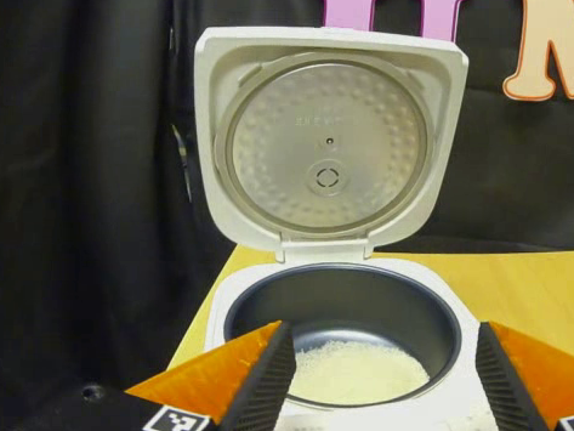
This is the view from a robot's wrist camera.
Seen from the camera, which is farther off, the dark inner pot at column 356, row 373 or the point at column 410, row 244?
point at column 410, row 244
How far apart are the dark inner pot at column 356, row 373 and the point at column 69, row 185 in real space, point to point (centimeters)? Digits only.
52.8
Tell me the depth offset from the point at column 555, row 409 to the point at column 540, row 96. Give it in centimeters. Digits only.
50.9
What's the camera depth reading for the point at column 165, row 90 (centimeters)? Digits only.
69.8
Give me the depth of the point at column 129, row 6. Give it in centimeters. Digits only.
55.9
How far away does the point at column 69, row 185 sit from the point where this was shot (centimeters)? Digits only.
57.6
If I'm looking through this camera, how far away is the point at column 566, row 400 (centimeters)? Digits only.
7.4
